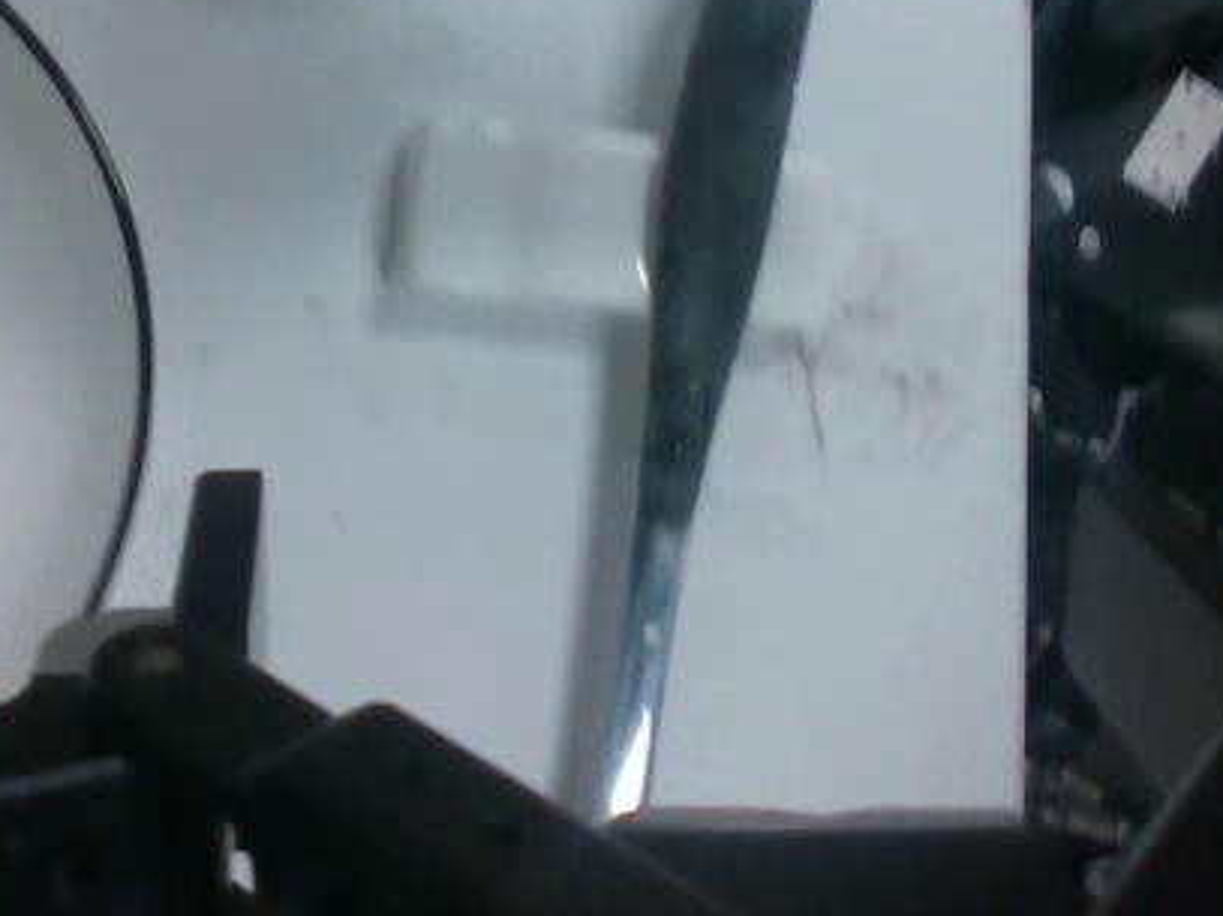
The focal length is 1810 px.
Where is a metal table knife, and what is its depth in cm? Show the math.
Pixel: (743, 70)
Endpoints: (653, 311), (744, 329)
Span in pixels = sqrt((744 - 653)**2 + (329 - 311)**2) = 93 px
True span ~ 1.5 cm
Depth = focal length * true span / span in pixels = 1810 * 1.5 / 93 = 29.2 cm
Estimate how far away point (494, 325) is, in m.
0.311
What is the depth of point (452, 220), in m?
0.299
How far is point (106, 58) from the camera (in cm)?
31.6
